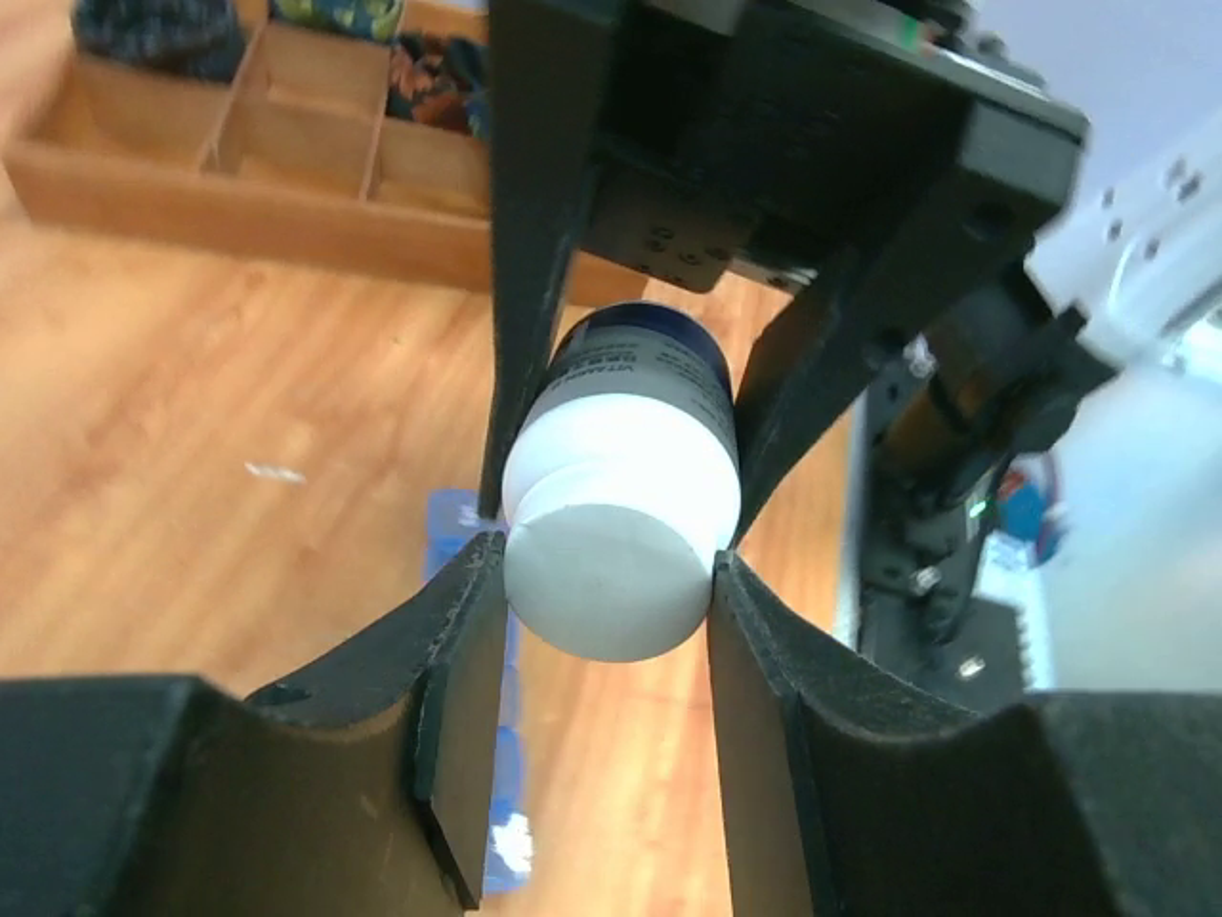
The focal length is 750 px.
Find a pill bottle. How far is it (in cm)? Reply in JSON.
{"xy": [621, 469], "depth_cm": 13.5}
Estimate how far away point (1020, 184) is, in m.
0.117
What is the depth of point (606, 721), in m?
0.337
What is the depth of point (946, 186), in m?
0.120
